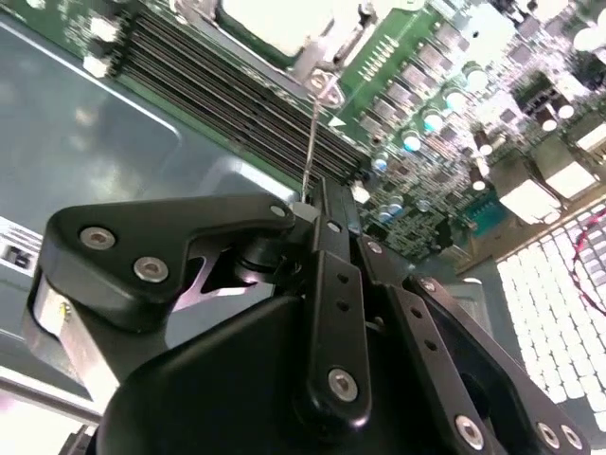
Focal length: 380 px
Q: How far would I have to move to get from the thin metal lever @ x=313, y=134 to the point at x=353, y=166 in a straight line, in m? No need to be exact. Leave out the unit.
A: 0.03
Q: how far away is the point at x=434, y=163 from the camera in this shot
In m, please. No need to be exact. Leave out the unit.
A: 0.21
Q: Is the thin metal lever @ x=313, y=134 nearer than 0.09 m to the camera or not? (yes/no)
A: no
Q: Need the camera-distance difference: the point at x=478, y=210 minus the point at x=437, y=103. In m, please. No need to be exact. Leave out the unit.
A: 0.03
Q: From the camera, how far is the point at x=376, y=47, in m? No need to be exact. Leave out the unit.
A: 0.17
Q: Tell me the distance between the point at x=376, y=47 and the point at x=288, y=102. In m, please. No need to be exact. Leave out the unit.
A: 0.05
